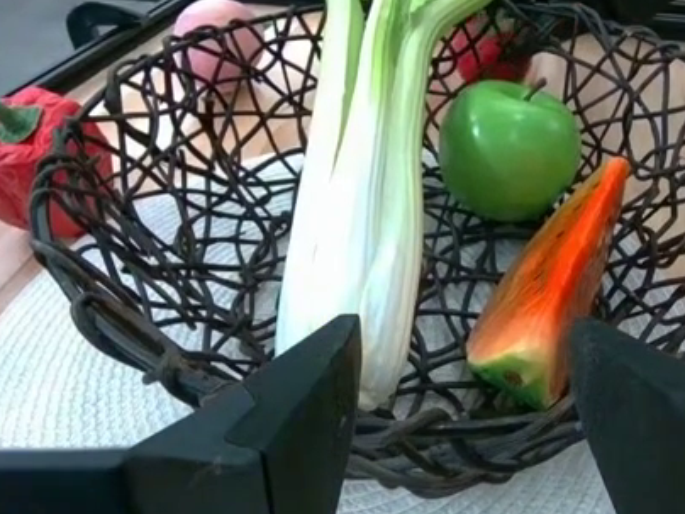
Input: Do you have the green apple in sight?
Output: yes
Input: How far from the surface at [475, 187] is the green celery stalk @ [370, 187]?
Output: 95 millimetres
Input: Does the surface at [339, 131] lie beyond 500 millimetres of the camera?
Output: no
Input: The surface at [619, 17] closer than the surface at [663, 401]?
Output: no
